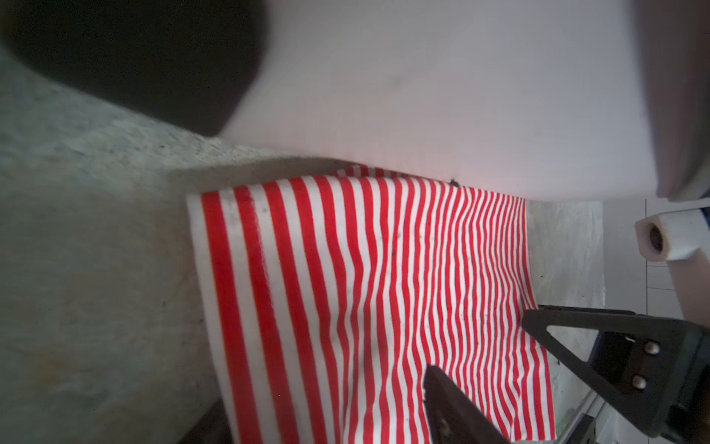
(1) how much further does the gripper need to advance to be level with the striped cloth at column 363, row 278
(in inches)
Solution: Close to 1.1 in.
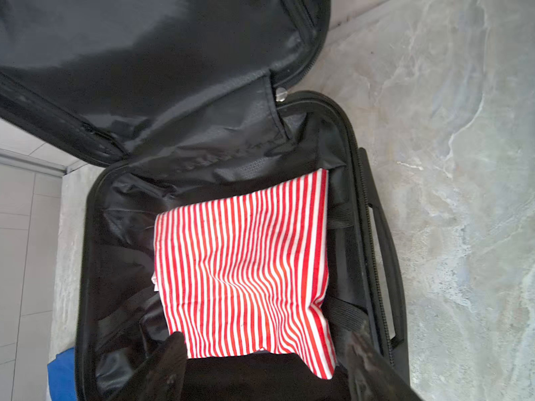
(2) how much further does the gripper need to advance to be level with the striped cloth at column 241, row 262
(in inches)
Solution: Close to 6.4 in.
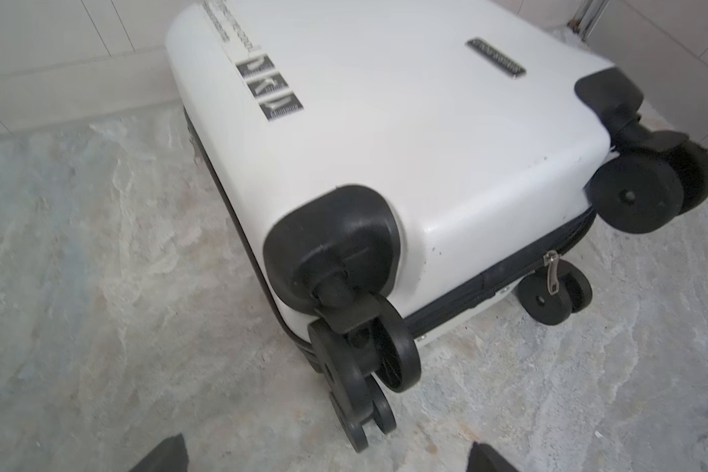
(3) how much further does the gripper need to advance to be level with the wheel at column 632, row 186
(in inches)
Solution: Close to 6.9 in.
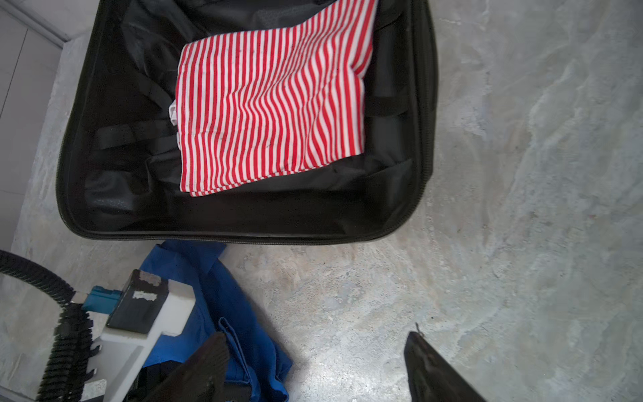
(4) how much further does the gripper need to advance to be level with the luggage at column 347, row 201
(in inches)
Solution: Close to 7.1 in.
